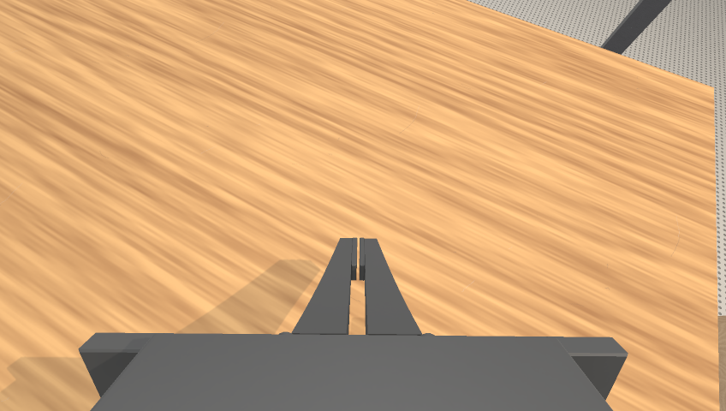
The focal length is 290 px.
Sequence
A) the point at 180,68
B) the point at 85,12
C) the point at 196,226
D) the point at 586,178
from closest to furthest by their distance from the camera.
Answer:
the point at 196,226 < the point at 586,178 < the point at 180,68 < the point at 85,12

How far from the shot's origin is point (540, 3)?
195.6 cm

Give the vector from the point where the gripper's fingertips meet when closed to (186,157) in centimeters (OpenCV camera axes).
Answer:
(-11.3, -5.0, 5.2)

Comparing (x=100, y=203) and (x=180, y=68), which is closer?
(x=100, y=203)

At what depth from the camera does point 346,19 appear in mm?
264

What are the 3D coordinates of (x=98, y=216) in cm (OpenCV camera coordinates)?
(-15.5, 0.6, 17.2)

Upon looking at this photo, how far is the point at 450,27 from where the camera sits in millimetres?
266

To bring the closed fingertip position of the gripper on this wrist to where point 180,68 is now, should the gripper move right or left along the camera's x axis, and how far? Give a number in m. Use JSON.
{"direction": "left", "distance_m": 0.139}

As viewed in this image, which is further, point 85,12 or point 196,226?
point 85,12

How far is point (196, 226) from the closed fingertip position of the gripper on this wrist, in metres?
0.101

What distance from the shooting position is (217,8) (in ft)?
0.855

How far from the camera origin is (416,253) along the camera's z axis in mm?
172

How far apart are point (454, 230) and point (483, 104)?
11.1 centimetres

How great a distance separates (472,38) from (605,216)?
0.595 ft

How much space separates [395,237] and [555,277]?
0.094m

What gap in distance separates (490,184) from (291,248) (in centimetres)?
13.4

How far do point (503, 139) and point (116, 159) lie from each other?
0.263m

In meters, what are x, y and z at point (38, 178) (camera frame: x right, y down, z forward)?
(-0.199, -0.017, 0.180)

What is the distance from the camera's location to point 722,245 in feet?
4.085

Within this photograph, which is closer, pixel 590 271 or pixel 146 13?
pixel 590 271

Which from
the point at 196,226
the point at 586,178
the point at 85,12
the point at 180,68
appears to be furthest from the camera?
the point at 85,12

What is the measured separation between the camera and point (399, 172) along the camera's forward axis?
0.642ft

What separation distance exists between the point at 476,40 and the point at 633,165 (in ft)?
0.518

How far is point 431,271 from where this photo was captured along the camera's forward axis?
168 millimetres

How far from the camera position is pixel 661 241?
0.602ft

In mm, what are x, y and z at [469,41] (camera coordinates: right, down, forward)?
(94, -144, 259)

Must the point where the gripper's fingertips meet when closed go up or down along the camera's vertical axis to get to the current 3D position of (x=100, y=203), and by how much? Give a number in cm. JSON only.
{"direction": "up", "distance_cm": 2.0}
